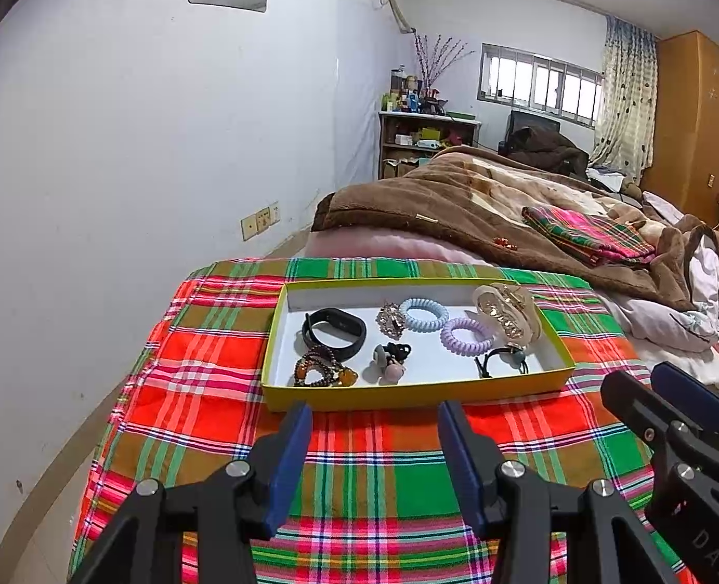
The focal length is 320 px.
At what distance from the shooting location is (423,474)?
0.655 ft

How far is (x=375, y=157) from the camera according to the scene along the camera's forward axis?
2274mm

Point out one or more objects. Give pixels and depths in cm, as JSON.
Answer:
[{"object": "plaid-covered tabletop", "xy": [378, 487], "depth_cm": 19.2}, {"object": "yellow tray", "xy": [414, 396], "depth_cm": 24.0}]

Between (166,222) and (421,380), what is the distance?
36.36 inches

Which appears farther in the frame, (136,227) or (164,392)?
(136,227)

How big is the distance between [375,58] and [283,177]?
1309mm

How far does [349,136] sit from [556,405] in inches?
75.59

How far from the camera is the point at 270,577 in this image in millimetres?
131

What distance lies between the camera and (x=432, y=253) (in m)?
0.55

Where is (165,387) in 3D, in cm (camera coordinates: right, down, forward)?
(-18.6, 8.5, 25.3)

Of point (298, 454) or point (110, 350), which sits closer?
point (298, 454)

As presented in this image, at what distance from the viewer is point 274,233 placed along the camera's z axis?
55.63 inches

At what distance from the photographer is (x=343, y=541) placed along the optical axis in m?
0.16

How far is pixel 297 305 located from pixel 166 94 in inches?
33.36

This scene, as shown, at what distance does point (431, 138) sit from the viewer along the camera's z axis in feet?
7.30

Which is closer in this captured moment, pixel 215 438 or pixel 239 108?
pixel 215 438

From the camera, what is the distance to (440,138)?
221.1 centimetres

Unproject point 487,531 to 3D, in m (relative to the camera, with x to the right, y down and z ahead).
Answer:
(0.030, 0.056, 0.056)
